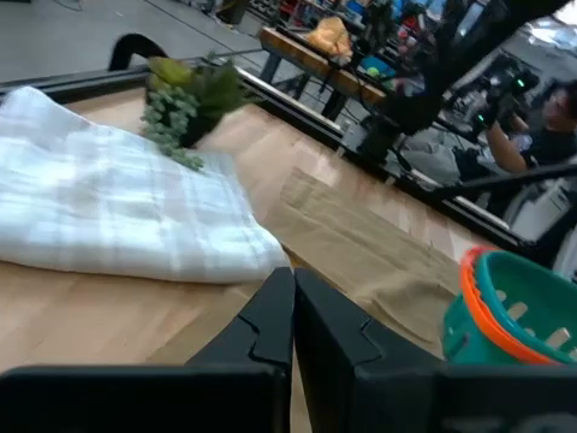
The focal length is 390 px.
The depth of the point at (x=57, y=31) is 2.80 metres.
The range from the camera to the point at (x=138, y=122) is 0.48 metres.
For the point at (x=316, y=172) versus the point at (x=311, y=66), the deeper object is the point at (x=311, y=66).
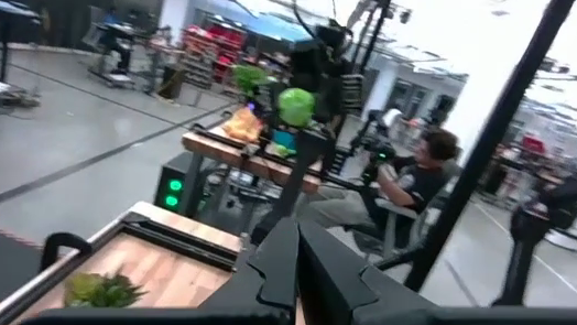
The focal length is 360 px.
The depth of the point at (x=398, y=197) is 2.16 metres.
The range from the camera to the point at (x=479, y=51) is 4.34 metres.
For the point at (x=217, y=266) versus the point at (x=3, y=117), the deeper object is the point at (x=3, y=117).
